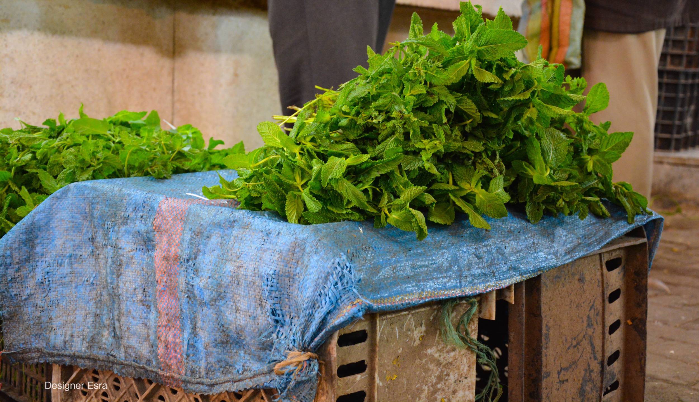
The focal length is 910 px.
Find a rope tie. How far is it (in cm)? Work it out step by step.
Location: (294, 362)
Edges: (274, 370), (316, 354)
Apparent size = sqrt((316 - 274)**2 + (370 - 354)**2) = 45 px
Actual size ~ 5.5 cm
Distance = focal length * actual size / apparent size = 910 * 5.5 / 45 = 111.2 cm
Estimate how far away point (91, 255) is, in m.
1.349
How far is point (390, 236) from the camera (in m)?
1.191
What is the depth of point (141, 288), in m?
1.292
